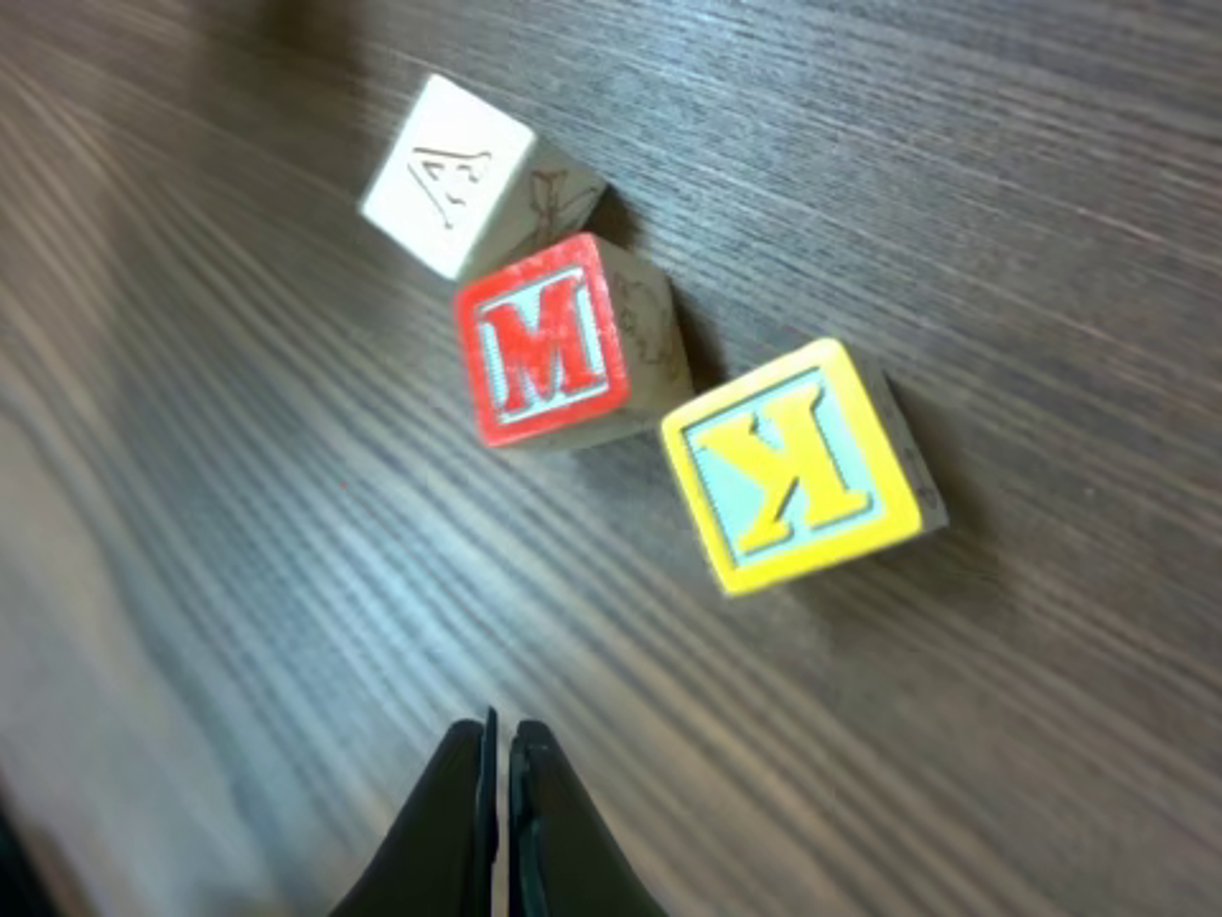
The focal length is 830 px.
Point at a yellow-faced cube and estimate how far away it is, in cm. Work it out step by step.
Location: (805, 485)
Endpoints: (759, 367), (837, 560)
Apparent span = √((837 - 759)² + (560 - 367)²) = 208 px
Real span ≈ 2.9 cm
Depth = focal length · real span / apparent span = 830 · 2.9 / 208 = 11.6 cm
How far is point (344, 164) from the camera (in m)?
0.208
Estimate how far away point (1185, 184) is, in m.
0.116
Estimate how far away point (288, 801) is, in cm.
21.7
